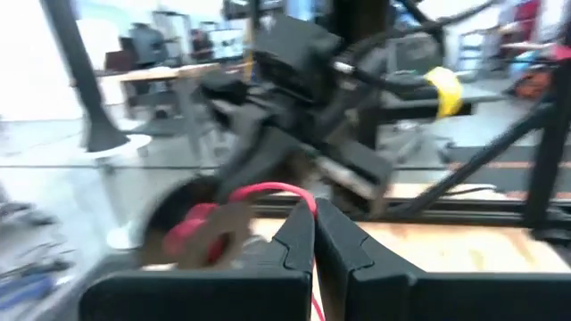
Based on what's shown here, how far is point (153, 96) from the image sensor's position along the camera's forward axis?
3356 mm

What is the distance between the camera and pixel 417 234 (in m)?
0.56

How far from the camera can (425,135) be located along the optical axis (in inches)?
115.28

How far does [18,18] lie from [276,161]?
550.9 cm

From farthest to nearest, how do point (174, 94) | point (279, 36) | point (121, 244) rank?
point (174, 94)
point (121, 244)
point (279, 36)

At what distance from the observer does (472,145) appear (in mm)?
2696

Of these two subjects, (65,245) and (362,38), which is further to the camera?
(65,245)

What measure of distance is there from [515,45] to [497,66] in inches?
13.17

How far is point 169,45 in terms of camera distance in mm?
3759

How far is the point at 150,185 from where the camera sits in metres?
2.67

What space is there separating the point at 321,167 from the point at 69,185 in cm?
340.9

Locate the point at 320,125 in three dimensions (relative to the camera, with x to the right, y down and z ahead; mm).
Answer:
(25, -29, 221)

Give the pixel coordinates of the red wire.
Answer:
(310,199)

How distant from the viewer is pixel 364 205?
0.703 ft

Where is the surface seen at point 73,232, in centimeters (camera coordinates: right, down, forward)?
(-153.8, 49.6, 205.3)

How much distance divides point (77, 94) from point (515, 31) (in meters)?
5.51

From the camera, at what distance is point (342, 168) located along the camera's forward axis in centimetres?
21.0

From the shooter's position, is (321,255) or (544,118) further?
(544,118)
